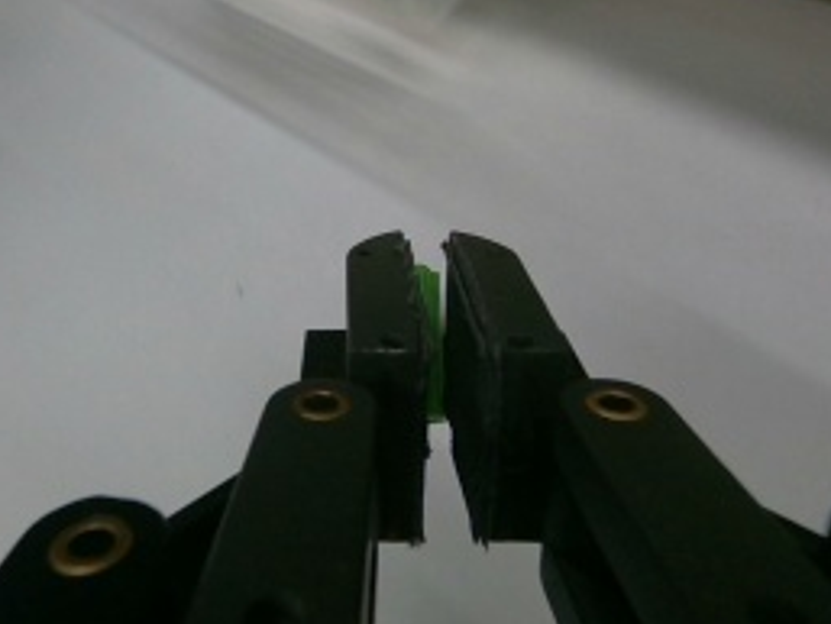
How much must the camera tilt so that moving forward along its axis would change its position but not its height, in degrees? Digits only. 61
